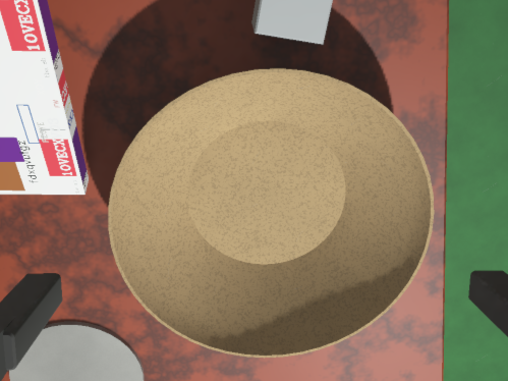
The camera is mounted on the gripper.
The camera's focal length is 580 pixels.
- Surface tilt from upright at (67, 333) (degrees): 90 deg
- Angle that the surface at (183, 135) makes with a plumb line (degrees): 46 deg
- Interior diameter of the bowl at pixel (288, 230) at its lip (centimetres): 19.2 centimetres
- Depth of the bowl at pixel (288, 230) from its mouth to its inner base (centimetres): 4.7 centimetres
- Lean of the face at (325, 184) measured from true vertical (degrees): 90 deg
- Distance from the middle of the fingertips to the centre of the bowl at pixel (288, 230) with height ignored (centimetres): 8.1 centimetres
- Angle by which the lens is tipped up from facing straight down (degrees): 25 deg
